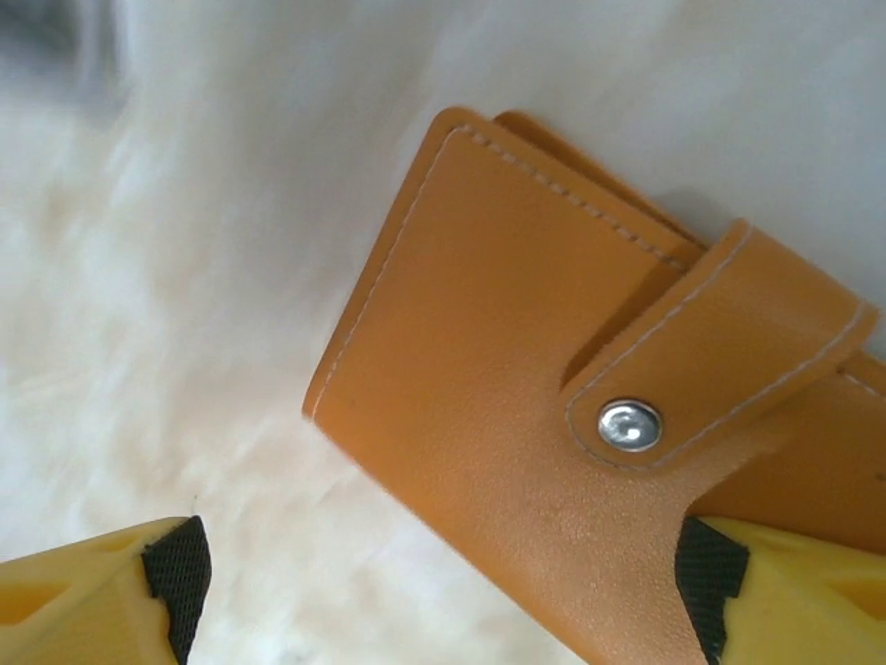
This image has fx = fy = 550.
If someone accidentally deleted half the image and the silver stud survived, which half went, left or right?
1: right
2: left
2
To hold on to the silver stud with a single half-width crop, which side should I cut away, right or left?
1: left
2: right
1
